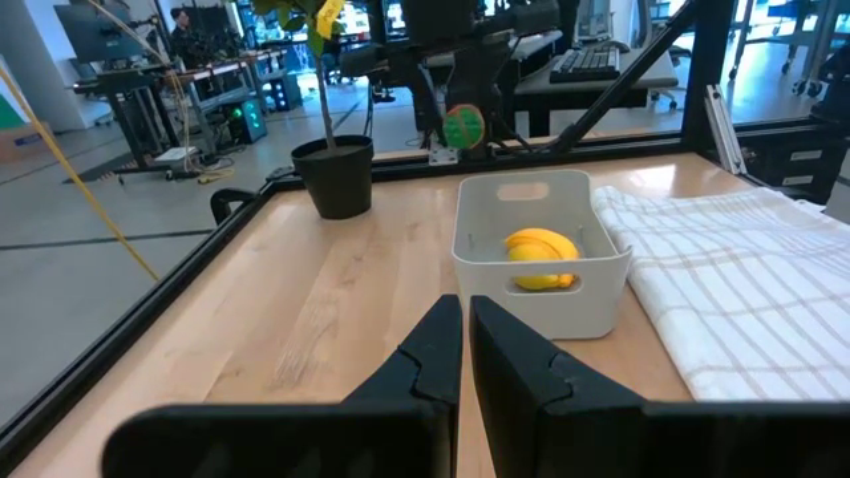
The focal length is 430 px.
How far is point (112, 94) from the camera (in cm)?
347.3
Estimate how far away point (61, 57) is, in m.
4.686
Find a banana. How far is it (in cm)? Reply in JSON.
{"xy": [541, 244], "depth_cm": 42.0}
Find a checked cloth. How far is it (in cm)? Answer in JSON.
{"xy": [739, 274], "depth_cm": 38.1}
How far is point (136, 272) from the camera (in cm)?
229.6
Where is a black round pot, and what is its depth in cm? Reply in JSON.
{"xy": [335, 174], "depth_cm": 59.3}
